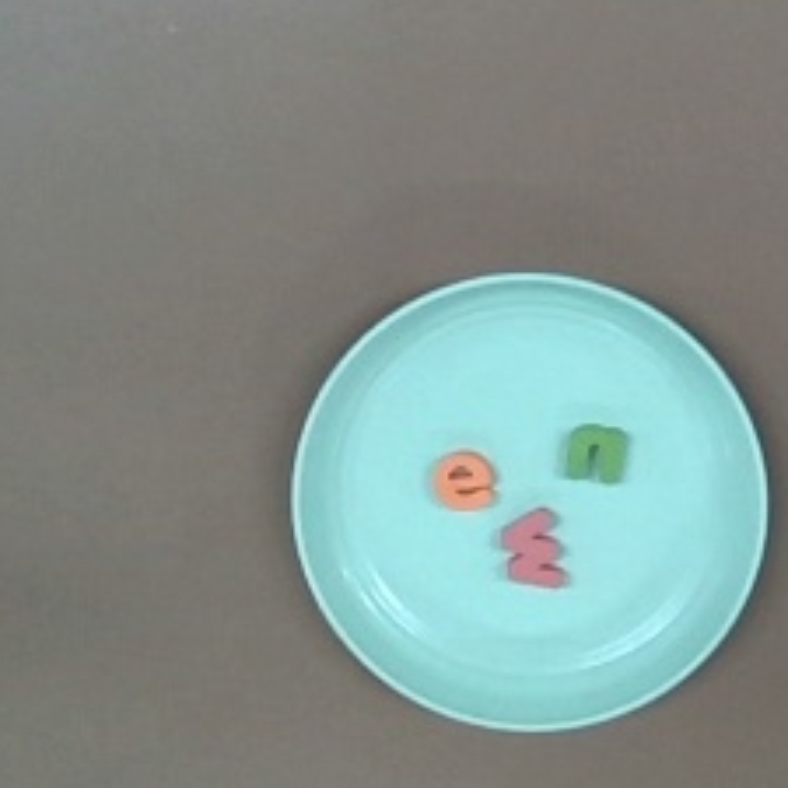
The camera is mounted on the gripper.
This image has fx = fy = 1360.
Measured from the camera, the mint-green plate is 57.2 cm away.
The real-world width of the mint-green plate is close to 19.7 cm.
